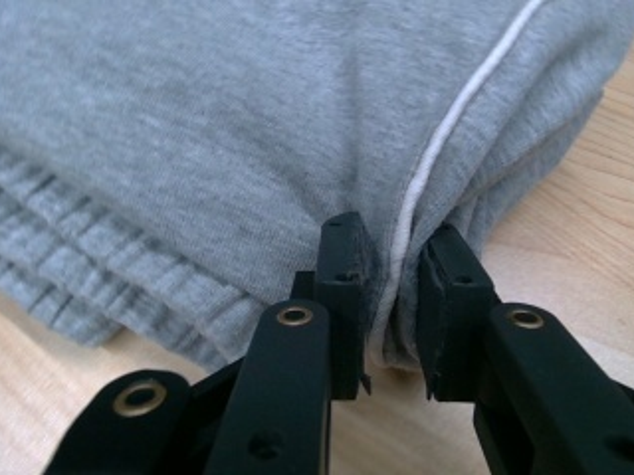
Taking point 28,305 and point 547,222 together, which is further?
point 547,222

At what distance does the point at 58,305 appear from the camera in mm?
102

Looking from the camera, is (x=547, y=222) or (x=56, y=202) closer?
(x=56, y=202)

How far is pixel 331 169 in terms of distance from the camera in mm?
98

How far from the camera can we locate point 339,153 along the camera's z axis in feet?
0.32

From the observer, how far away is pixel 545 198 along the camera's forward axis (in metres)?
0.14

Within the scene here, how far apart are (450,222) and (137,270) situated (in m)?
0.07

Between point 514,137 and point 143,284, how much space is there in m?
0.09

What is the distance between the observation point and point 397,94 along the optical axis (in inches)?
3.78

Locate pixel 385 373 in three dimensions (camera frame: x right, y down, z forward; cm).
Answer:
(1.9, 3.7, 11.6)

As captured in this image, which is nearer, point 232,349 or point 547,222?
point 232,349

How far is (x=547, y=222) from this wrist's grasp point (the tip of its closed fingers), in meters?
0.06

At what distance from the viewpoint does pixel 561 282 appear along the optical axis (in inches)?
4.92

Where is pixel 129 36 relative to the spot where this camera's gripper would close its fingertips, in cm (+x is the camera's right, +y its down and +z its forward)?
(-6.7, -6.0, 0.6)

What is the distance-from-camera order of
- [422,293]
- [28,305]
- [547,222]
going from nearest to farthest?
[422,293]
[28,305]
[547,222]

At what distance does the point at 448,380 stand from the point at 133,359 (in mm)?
73

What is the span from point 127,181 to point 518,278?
0.11 meters

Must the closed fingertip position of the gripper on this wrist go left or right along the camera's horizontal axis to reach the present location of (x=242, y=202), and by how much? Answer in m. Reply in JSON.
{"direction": "left", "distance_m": 0.034}

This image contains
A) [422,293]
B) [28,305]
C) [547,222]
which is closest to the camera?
[422,293]

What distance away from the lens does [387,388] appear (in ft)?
0.37

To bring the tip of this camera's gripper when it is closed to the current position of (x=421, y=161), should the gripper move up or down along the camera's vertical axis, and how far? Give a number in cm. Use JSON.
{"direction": "up", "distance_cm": 2.2}

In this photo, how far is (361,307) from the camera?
0.244 ft

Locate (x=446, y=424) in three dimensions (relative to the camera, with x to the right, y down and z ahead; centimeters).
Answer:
(3.4, 4.9, 10.9)

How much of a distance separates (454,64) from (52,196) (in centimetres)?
9.8

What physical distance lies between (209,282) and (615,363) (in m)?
0.11

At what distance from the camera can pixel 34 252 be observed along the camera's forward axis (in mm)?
104

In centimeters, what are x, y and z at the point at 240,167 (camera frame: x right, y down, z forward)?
(-1.7, -1.6, 10.0)
